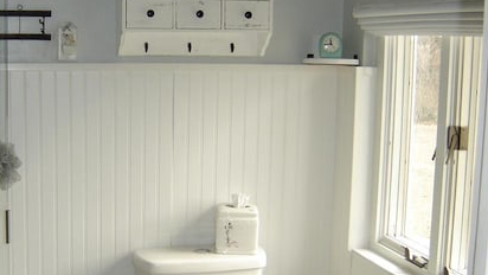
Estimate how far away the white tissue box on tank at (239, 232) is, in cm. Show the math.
Edge pixels: (237, 206), (237, 254)
Physical span: about 19.7 cm
Apparent span = 254 - 206 = 48 px
Focal length: about 700 px
Depth = focal length * physical span / apparent span = 700 * 19.7 / 48 = 287.3 cm
